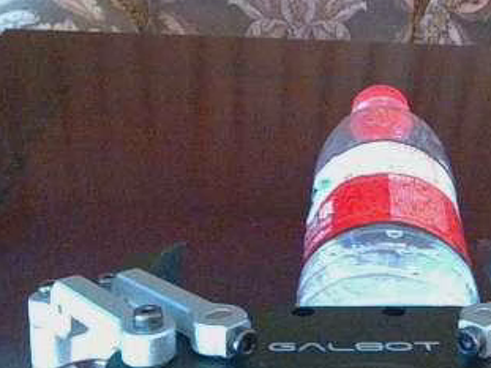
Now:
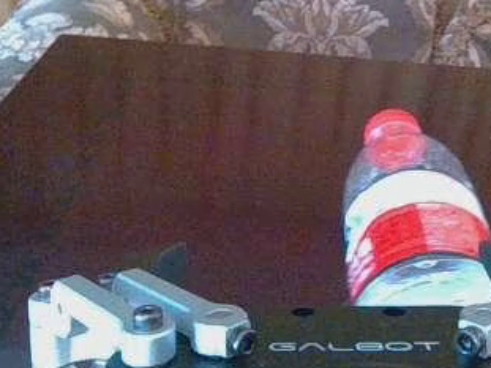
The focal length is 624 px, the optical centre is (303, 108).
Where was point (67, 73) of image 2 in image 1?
[10, 69]
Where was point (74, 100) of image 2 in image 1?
[16, 96]
